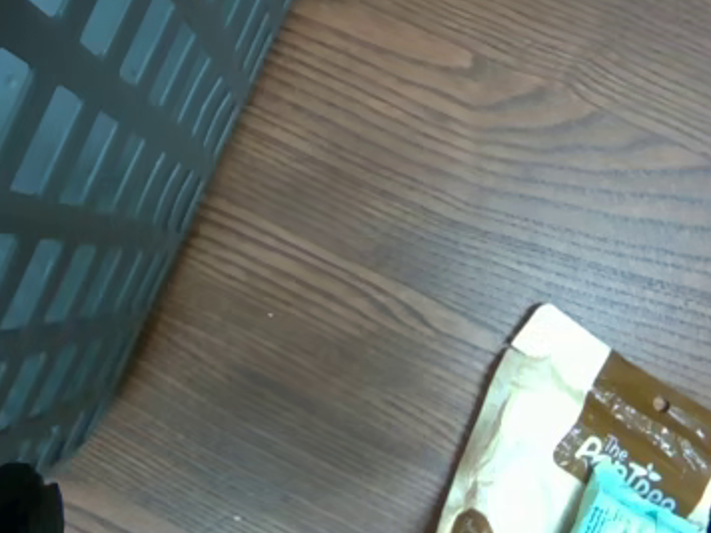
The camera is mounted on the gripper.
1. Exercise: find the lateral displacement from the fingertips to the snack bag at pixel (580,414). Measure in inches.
4.1 in right
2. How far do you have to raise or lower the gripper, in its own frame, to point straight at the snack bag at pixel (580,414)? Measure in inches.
4.9 in down
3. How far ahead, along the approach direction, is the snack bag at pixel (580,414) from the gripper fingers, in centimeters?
17.9 cm
